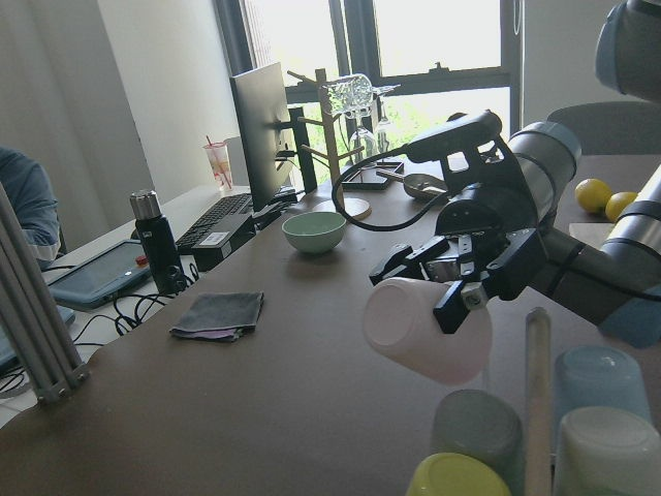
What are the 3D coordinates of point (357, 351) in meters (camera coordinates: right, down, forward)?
(0.032, 0.121, 0.576)

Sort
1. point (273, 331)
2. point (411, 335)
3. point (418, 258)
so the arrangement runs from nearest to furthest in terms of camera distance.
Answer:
point (411, 335), point (418, 258), point (273, 331)

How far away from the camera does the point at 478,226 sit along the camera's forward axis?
1.199ft

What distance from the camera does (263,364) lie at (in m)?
0.573

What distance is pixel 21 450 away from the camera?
0.506 m

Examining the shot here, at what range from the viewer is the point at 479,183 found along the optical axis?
39.2 cm

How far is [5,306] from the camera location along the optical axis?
1.795ft

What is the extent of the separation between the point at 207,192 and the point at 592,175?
112.4 centimetres

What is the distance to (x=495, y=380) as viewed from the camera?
0.520 meters

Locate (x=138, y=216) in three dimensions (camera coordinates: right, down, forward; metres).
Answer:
(-0.333, -0.060, 0.833)

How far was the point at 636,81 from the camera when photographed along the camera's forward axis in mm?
426

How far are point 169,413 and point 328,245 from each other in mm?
390

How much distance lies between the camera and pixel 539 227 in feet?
1.321

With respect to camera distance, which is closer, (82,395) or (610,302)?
(610,302)

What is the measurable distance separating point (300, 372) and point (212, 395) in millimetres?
101

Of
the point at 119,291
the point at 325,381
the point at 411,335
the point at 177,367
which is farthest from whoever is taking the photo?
the point at 119,291

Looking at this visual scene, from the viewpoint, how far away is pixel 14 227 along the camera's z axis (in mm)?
573

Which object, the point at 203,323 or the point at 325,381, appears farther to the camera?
the point at 203,323

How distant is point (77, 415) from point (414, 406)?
0.376 metres

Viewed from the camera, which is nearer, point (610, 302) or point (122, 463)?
point (610, 302)

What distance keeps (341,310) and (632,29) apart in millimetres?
439

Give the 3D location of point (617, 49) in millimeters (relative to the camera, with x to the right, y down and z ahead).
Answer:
(253, -178, 422)

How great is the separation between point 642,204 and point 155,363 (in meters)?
0.558
